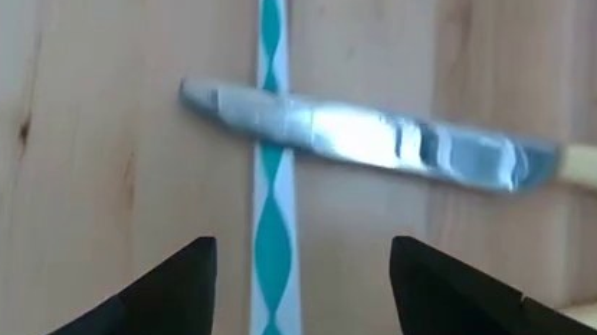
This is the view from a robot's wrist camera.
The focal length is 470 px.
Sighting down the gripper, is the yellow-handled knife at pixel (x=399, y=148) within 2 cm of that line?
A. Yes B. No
B.
